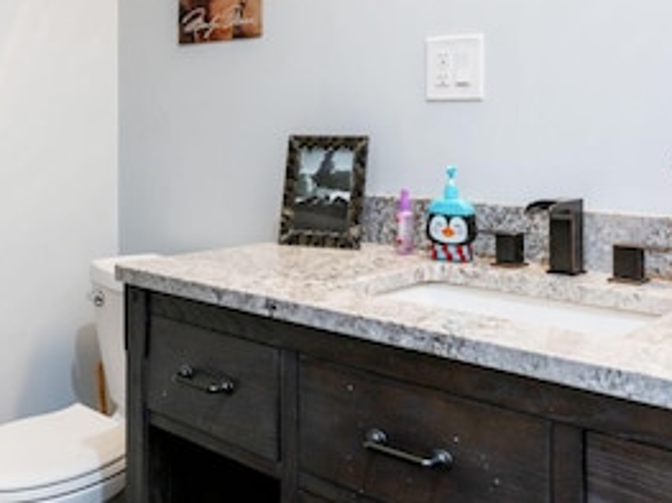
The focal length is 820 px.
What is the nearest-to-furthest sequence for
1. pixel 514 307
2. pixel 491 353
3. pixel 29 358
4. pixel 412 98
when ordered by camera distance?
pixel 491 353
pixel 514 307
pixel 412 98
pixel 29 358

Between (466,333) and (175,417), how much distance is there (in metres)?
0.61

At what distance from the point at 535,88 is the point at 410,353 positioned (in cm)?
70

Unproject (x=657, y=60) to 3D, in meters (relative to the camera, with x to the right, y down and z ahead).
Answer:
(0.54, -0.33, 1.41)

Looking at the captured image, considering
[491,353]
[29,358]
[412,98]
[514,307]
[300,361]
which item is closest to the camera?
[491,353]

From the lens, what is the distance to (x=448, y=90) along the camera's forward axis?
64.9 inches

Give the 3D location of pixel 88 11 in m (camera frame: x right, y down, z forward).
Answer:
(-0.70, -0.68, 2.20)

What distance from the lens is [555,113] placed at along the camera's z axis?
5.01 feet

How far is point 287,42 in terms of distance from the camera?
190cm

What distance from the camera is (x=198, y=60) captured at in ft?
6.89

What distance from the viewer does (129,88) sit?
2.29m

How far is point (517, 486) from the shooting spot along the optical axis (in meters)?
1.00

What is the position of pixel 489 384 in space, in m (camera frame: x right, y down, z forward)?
(0.17, 0.15, 1.01)

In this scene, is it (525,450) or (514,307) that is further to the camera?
(514,307)

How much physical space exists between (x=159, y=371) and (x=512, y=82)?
2.75 ft

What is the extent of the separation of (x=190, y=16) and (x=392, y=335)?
132cm

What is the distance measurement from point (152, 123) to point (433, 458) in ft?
4.83

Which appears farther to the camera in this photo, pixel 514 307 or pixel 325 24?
pixel 325 24

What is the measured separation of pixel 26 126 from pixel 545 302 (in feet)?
4.65

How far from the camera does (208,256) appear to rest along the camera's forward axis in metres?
1.61

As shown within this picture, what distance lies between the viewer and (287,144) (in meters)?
1.94

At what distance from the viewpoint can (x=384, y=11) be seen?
1722 millimetres

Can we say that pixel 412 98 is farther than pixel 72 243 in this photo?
No
